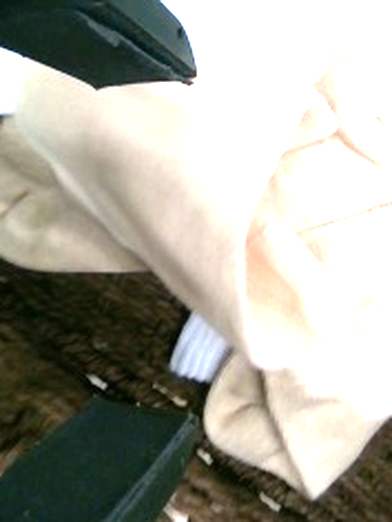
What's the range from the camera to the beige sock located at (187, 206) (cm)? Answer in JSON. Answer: {"value_cm": 11.5}
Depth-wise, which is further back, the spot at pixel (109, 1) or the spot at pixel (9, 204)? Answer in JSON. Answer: {"value": "spot at pixel (9, 204)"}
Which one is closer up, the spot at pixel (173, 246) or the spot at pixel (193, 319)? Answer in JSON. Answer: {"value": "spot at pixel (173, 246)"}
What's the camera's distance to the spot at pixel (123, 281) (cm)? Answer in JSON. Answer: {"value_cm": 17.6}
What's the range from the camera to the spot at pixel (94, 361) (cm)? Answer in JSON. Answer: {"value_cm": 18.3}
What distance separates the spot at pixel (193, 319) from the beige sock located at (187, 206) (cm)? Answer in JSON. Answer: {"value_cm": 6.5}
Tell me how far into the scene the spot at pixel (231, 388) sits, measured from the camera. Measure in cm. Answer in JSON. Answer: {"value_cm": 17.1}
